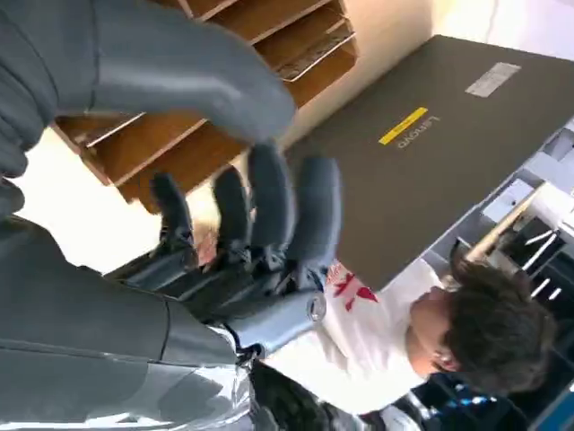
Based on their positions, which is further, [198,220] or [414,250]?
[198,220]

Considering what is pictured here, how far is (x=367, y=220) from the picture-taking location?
15.79 inches

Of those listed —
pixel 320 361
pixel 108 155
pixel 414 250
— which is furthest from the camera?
pixel 320 361

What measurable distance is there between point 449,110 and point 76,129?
39.9cm

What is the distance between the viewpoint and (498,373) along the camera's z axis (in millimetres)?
718

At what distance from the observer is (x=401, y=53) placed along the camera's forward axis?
553 mm

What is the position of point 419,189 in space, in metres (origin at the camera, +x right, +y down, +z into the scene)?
(0.137, -0.026, 0.401)

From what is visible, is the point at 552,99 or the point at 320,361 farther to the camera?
the point at 320,361

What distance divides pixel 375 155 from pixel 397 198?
0.075m

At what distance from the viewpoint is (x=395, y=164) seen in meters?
0.437

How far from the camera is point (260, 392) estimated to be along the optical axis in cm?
206.4

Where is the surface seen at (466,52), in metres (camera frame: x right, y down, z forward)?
(0.241, -0.218, 0.515)

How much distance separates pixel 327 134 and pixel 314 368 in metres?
0.595

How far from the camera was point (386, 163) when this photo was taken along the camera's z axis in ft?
1.450

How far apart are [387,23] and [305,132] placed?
0.172 m

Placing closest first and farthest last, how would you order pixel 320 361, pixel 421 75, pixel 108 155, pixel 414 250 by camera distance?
pixel 108 155, pixel 414 250, pixel 421 75, pixel 320 361

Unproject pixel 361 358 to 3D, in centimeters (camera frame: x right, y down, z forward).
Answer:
(17.6, 33.6, 90.4)

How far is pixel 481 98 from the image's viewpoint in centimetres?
45.1

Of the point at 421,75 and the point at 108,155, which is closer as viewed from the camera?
the point at 108,155

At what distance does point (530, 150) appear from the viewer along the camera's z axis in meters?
0.381

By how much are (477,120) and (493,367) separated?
52.0cm

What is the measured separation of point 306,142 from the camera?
0.524 m

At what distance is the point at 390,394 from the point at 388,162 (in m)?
0.692
